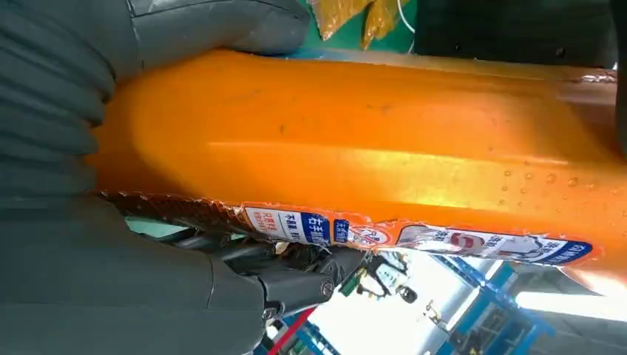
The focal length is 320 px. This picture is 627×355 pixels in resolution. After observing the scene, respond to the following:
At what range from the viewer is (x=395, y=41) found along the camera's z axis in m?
0.628
